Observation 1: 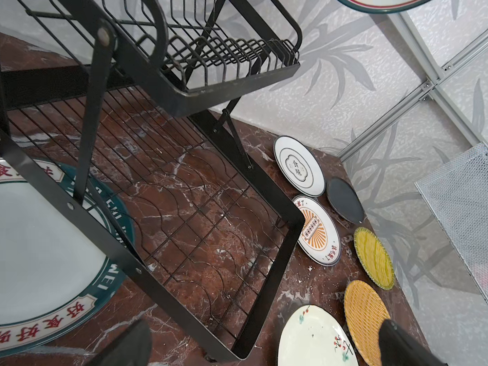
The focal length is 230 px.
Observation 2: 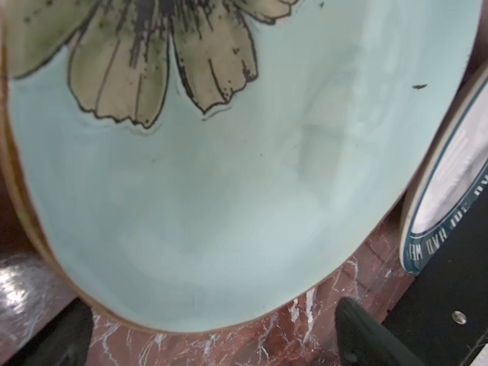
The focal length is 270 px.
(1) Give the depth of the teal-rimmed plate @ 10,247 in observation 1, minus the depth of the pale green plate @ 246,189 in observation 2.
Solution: 4.7 in
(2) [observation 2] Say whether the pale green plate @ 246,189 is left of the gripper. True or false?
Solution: False
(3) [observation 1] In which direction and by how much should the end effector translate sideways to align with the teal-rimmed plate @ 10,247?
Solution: 10.6 in left
